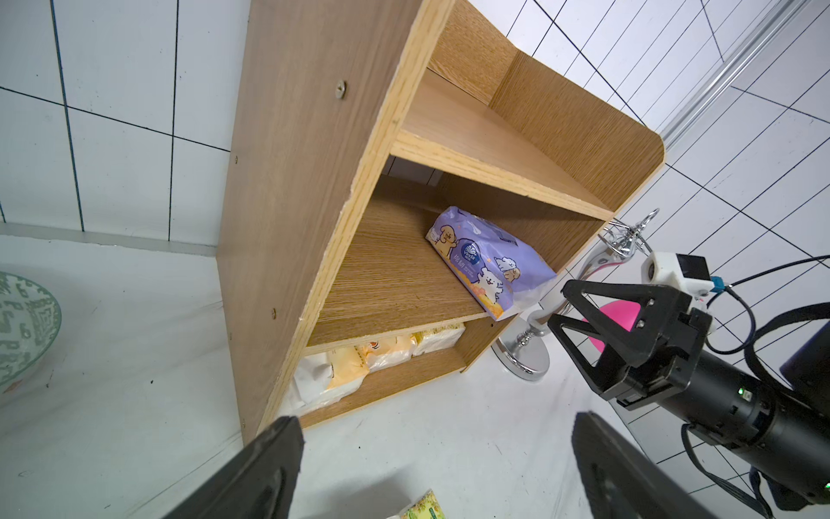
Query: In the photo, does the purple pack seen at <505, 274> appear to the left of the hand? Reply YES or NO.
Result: NO
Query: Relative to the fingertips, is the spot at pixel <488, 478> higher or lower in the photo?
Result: lower
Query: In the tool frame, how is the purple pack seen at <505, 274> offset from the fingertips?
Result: 8.3 cm to the right, 6.5 cm down, 21.0 cm forward
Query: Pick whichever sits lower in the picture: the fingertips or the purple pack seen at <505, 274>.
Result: the fingertips
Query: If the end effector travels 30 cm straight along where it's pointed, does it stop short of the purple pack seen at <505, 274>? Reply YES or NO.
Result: NO
